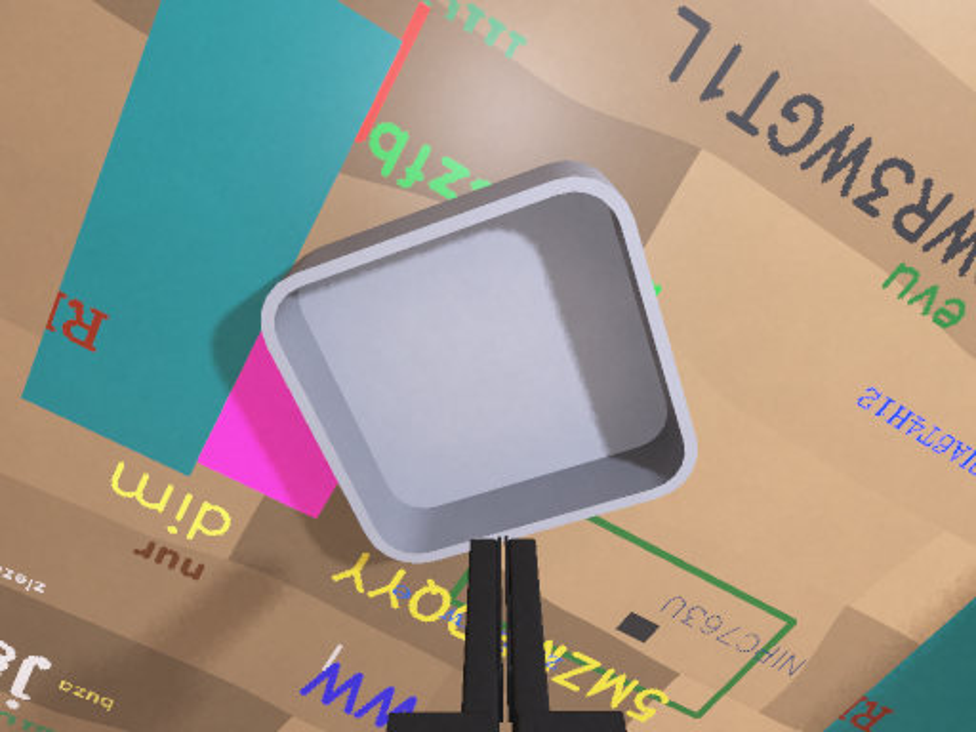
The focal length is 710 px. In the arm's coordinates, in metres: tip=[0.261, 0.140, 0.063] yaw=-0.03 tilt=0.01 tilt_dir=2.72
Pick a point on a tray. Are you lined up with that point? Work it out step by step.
Tray: pixel (487, 365)
Going straight down, the gripper lands at: (503, 379)
Error right in the picture ≈ -0.006 m
Error up in the picture ≈ 0.005 m
Picture right, in the arm's axes = (cos(yaw), sin(yaw)) = (cos(-0.03), sin(-0.03)) = (1.000, -0.030)
Picture up, in the arm's axes = (-sin(yaw), cos(yaw)) = (0.030, 1.000)
Move = error right × picture right + error up × picture up = -0.006 × (1.000, -0.030) + 0.005 × (0.030, 1.000) = (-0.006, 0.005) m
Goal = tip + move = (0.261, 0.140) + (-0.006, 0.005) = (0.255, 0.145) m
Length of the move = √((-0.006)² + 0.005²) = 0.008 m
Lined up (within 0.02 m)? 0.008 < 0.02, so yes
